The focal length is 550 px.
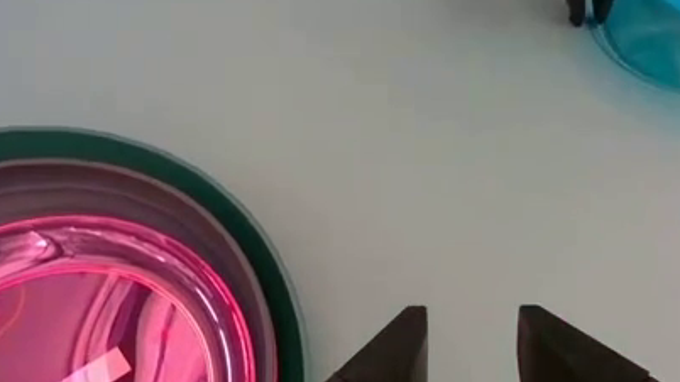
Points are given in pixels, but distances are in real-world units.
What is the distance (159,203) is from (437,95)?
169mm

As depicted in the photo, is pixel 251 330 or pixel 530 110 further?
pixel 530 110

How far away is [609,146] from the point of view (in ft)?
1.024

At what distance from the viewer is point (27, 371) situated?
0.746ft

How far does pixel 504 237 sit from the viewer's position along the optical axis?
28.1 cm

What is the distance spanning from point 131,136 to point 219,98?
50 millimetres

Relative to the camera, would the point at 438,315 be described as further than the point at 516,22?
No

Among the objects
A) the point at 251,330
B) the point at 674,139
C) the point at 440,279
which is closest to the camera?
the point at 251,330

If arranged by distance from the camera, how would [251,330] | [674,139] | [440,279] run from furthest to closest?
[674,139], [440,279], [251,330]

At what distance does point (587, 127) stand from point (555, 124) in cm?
2.1

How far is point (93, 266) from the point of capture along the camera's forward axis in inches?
9.72

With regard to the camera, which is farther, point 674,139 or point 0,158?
point 674,139

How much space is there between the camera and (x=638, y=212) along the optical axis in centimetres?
29.0

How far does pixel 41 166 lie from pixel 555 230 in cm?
24.7

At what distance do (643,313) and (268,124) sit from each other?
226 millimetres

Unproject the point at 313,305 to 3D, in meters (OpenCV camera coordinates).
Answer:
(-0.012, 0.055, 0.262)

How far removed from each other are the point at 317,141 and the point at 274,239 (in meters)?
0.064

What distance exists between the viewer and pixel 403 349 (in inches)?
3.19

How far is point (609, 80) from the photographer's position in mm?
339

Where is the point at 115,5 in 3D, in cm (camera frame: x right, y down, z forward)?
(-13.3, -11.1, 36.0)

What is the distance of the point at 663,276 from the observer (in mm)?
270

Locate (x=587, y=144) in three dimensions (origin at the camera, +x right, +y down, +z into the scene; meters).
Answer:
(0.148, -0.028, 0.312)

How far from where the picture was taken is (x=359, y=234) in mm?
282
